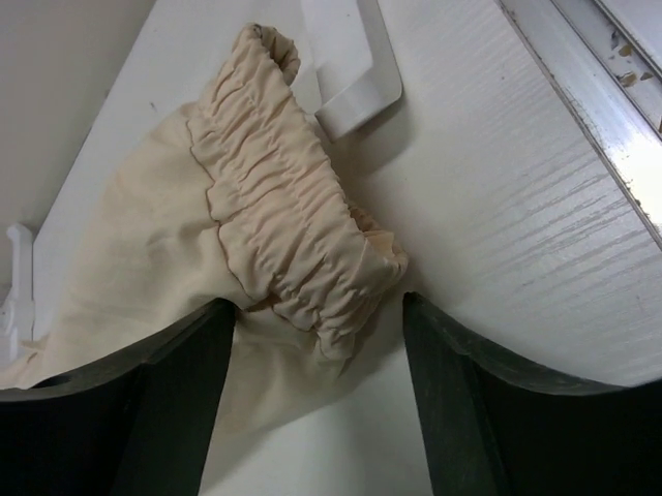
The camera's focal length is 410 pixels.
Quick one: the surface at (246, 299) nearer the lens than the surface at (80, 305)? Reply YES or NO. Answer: YES
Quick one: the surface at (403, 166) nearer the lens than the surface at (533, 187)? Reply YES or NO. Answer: NO
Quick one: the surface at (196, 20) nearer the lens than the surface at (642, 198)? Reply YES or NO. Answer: NO
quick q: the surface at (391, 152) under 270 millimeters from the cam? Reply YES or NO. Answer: YES
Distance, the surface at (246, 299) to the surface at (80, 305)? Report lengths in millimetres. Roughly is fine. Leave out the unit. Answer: 106
